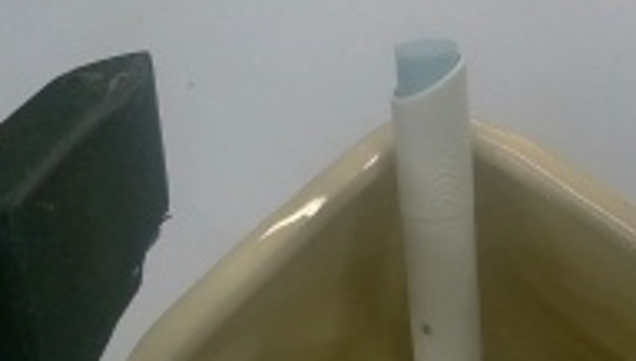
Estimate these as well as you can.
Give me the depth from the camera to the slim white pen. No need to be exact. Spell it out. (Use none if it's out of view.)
twelve centimetres
